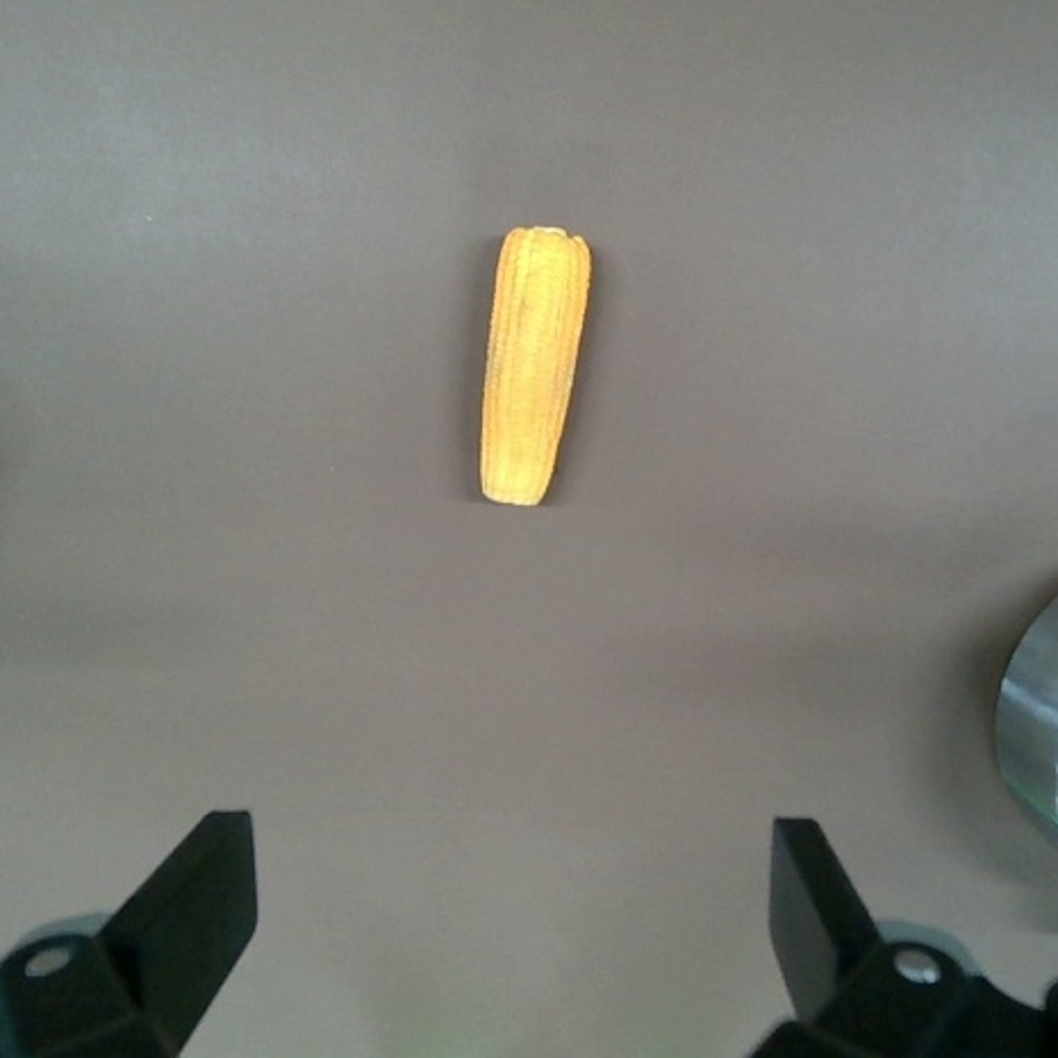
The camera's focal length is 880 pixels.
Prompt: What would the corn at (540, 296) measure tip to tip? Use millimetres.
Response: 152 millimetres

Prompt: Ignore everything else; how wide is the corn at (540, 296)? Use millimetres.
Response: 47 millimetres

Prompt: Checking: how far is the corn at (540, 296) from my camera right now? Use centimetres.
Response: 47.0 centimetres

